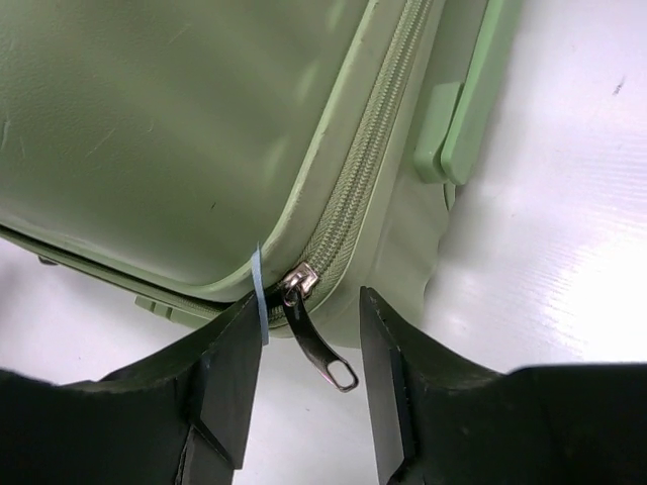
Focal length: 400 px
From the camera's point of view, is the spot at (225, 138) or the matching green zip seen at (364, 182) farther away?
matching green zip seen at (364, 182)
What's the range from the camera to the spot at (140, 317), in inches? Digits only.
15.3
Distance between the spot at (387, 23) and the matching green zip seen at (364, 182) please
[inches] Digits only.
2.6
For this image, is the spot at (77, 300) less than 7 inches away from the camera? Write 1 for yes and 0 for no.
0
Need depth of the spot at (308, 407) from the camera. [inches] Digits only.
10.3
